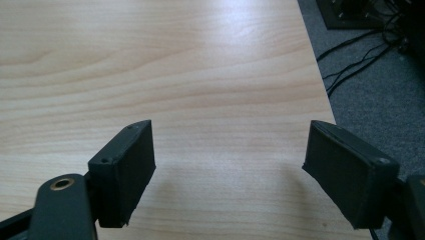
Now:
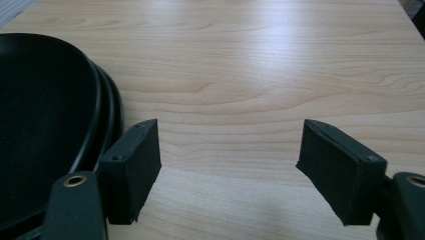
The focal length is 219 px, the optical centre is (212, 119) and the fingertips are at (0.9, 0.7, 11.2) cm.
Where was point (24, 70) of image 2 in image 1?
out of view
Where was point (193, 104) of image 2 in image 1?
[23, 76]
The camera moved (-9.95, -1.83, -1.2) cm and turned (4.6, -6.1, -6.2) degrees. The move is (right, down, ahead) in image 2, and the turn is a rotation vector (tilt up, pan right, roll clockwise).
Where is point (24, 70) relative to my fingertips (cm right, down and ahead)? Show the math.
In image 1: out of view, so can't triangulate
Depth ≈ 16.6 cm
Right of the camera ≈ -14.4 cm
Down from the camera ≈ -3.8 cm
From the fingertips = (right, down, depth) − fingertips = (-14.4, -3.8, 16.6) − (0.9, 0.7, 11.2) = (-15.3, -4.5, 5.4) cm
Between the fingers? no
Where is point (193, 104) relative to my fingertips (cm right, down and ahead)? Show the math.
In image 1: (23, 76)
Lens distortion: small
Corrected for the turn = (23, 76) rotated by (-4.6, 6.1, 6.2) degrees = (67, 80)
Disparity in x = 67 − 193 = -126 px
Pixels from centre = 67 − 212 = -145 px
Depth = (focal length × move right − pixels from centre × move ahead) / disparity = (219 × (-9.95) − (-145) × (-1.2)) / (-126) = (-2179.05 − 174) / (-126) = -2353.05 / (-126) = 18.7 cm
Right of the camera = (x − centre x) × depth / focal length = (193 − 212) × 18.7 / 219 = -1.6 cm
Down from the camera = (y − centre y) × depth / focal length = (104 − 119) × 18.7 / 219 = -1.3 cm
From the fingertips = (right, down, depth) − fingertips = (-1.6, -1.3, 18.7) − (0.9, 0.7, 11.2) = (-2.5, -2.0, 7.5) cm
Between the fingers? no
